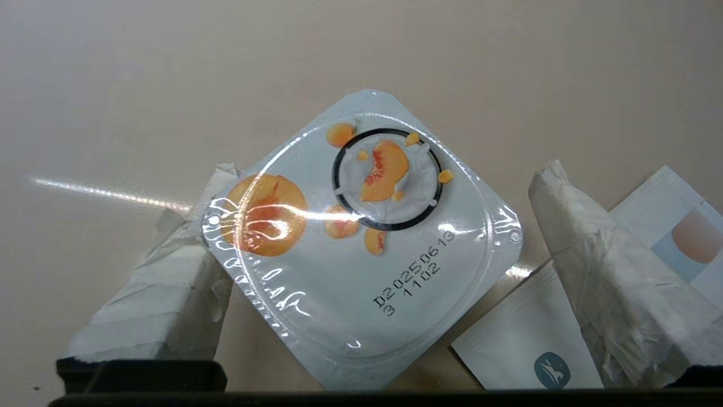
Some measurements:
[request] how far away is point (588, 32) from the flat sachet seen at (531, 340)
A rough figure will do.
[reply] About 16 cm.
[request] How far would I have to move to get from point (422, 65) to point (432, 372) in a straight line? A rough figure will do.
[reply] About 14 cm.
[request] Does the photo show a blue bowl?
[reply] No.
